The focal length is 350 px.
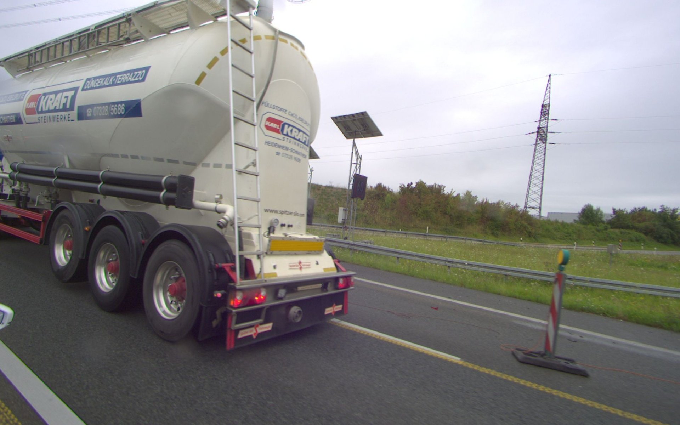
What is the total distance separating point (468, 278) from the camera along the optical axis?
461 inches

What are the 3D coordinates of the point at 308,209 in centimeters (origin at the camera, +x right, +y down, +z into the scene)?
(-40, -15, 420)

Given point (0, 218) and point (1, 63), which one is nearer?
point (1, 63)

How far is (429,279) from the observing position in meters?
11.7

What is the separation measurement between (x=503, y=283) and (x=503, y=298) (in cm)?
241

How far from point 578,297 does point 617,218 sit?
83.0 metres

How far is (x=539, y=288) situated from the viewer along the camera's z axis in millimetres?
10745

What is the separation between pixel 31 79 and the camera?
6250 millimetres

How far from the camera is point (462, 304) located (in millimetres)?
7946

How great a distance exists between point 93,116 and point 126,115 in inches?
31.7

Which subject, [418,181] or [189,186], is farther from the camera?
[418,181]

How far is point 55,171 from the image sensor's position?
5240mm

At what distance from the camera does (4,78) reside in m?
7.30

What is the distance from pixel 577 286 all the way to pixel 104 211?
45.5 feet

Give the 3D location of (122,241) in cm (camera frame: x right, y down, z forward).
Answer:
(-262, 22, 418)

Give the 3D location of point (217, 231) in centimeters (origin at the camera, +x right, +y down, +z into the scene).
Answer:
(-148, 10, 418)

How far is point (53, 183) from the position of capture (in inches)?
207

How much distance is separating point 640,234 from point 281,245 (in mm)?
88298

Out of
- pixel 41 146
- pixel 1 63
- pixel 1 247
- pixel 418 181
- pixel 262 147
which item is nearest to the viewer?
pixel 262 147

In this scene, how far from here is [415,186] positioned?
51.5 metres

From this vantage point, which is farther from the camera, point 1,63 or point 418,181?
point 418,181

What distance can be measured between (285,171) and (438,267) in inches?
396

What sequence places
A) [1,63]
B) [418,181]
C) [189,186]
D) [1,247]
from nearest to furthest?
1. [189,186]
2. [1,63]
3. [1,247]
4. [418,181]
